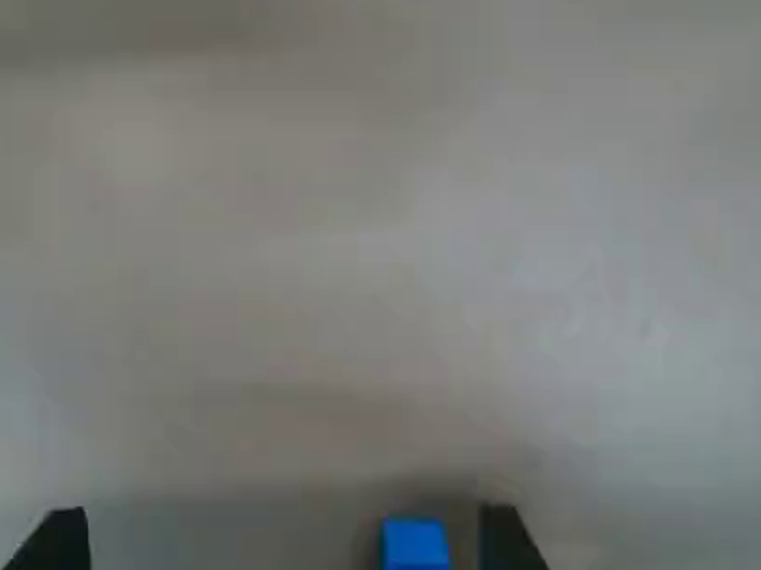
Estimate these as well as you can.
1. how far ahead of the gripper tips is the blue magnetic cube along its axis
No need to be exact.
The approach-axis offset between the TCP and the blue magnetic cube is 7cm.
